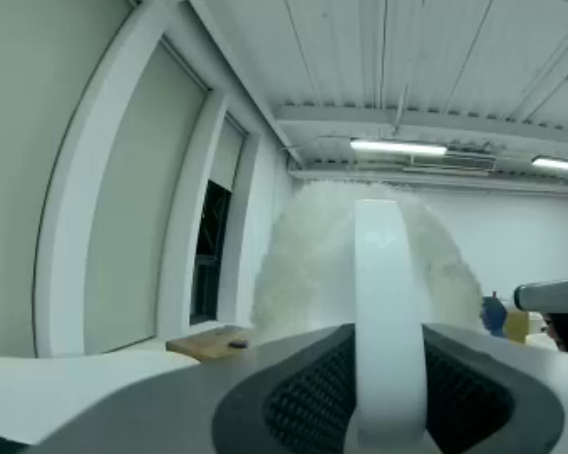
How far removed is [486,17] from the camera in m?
0.990

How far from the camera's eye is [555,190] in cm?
244.1

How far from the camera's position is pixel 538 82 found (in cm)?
125.9

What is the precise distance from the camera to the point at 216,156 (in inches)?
101.13

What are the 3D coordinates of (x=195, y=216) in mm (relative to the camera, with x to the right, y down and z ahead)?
(-696, -72, 2071)

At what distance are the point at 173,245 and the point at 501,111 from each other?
3.373m

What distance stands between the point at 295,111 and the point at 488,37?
2.049m

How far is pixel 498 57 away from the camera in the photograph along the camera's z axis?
4.104 ft

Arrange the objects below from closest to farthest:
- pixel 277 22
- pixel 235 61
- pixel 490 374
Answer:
pixel 490 374, pixel 277 22, pixel 235 61

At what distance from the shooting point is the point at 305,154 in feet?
13.250

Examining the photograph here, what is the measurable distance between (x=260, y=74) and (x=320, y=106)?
2.422 ft

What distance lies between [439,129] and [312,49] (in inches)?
60.01

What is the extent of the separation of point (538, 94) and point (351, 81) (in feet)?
6.251

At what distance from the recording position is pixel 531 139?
1.776m

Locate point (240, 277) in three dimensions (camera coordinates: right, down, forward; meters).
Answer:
(-0.467, 0.526, 2.792)

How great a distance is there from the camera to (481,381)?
0.179ft

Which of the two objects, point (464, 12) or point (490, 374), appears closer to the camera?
point (490, 374)

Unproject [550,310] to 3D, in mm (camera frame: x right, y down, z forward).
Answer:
(204, 77, 125)

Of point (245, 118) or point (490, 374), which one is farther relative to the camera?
point (245, 118)

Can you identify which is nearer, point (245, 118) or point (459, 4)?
point (459, 4)

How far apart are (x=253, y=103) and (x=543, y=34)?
9.045 ft

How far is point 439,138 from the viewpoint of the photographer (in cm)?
265.1

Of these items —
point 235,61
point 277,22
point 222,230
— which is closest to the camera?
point 277,22
